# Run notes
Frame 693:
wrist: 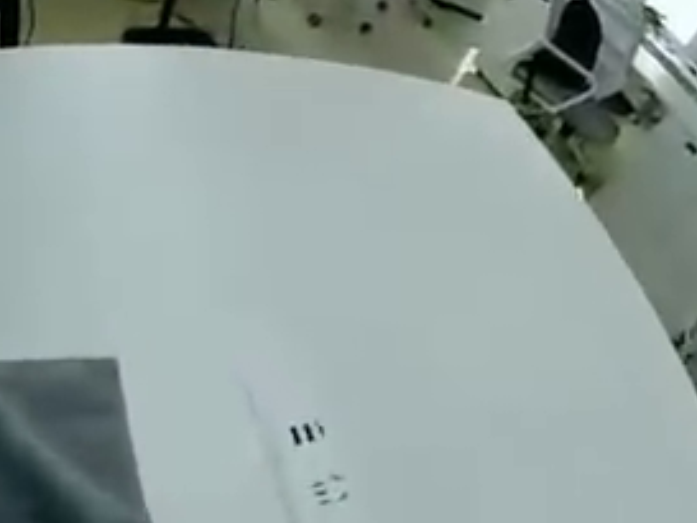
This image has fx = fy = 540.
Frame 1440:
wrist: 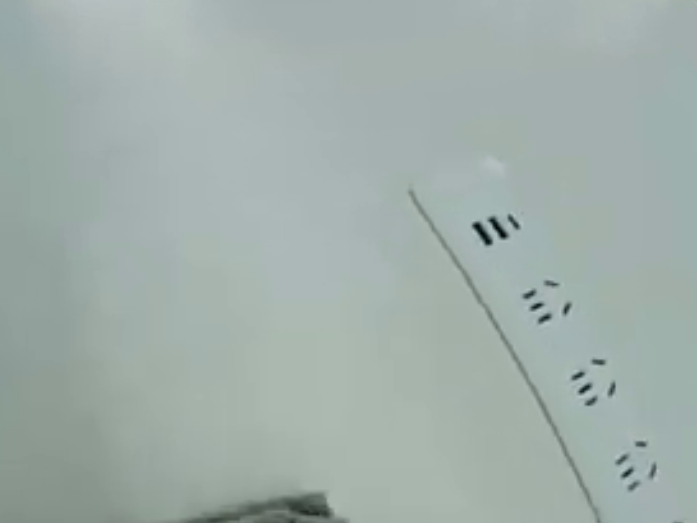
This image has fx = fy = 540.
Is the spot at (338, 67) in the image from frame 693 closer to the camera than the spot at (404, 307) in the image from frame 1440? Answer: No
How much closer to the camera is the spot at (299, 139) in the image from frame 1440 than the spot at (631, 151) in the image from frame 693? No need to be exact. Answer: 2.13 m
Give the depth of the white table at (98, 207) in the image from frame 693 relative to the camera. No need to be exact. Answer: 0.39 m
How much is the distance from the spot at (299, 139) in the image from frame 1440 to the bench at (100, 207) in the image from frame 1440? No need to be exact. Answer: 0.10 m
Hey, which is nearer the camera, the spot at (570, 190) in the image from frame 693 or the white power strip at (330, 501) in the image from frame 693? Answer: The white power strip at (330, 501) in the image from frame 693
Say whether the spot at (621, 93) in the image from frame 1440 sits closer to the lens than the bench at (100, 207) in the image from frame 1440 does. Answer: No
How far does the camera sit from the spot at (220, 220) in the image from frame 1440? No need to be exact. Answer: 0.23 m
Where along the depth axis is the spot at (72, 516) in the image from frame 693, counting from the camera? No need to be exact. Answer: 0.24 m
